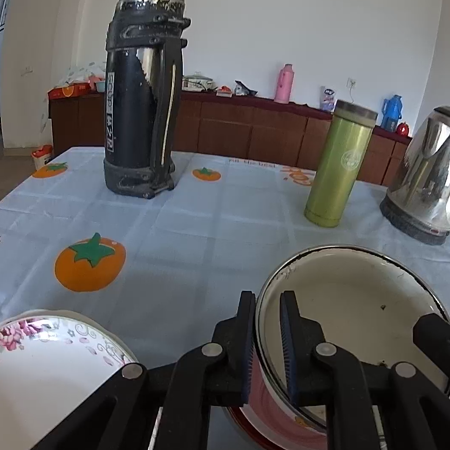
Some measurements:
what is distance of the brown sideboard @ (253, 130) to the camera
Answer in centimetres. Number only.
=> 195.1
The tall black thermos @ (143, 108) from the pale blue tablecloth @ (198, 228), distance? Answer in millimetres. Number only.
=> 184
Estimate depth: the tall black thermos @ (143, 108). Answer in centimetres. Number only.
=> 29.9
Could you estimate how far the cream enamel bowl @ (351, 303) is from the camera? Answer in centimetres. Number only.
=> 14.9
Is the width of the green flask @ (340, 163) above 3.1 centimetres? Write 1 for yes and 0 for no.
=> 1
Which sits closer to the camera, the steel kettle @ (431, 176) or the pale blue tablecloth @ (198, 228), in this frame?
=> pale blue tablecloth
